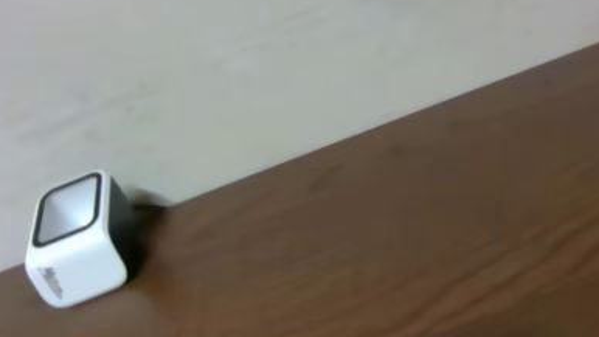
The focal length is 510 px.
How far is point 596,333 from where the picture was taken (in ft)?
0.854

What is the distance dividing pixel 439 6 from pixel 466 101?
112 millimetres

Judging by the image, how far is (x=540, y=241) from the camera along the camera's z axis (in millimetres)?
340

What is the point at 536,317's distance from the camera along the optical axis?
0.286m

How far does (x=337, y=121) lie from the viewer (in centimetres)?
61.3

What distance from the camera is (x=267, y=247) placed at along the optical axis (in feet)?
1.559

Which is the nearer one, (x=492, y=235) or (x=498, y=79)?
(x=492, y=235)

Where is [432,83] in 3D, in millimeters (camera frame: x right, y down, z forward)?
(161, -102, 601)

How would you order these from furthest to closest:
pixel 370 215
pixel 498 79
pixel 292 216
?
pixel 498 79
pixel 292 216
pixel 370 215

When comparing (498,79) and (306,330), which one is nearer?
(306,330)

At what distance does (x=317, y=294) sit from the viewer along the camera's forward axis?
388mm

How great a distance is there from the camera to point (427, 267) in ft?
1.190

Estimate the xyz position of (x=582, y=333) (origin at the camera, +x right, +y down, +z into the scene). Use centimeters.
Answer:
(16.1, 9.3, 26.4)

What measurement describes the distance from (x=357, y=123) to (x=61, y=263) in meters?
0.350

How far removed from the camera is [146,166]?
623 millimetres

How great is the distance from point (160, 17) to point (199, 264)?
0.856 feet

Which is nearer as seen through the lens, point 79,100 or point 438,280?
point 438,280

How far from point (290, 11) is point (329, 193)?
0.662 ft

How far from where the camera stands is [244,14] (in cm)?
55.8

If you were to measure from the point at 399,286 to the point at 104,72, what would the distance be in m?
0.402

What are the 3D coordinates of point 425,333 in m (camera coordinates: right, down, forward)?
(0.081, 0.106, 0.310)

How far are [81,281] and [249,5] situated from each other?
0.327m

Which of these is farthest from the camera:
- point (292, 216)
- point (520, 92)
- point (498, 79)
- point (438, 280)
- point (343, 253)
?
point (498, 79)
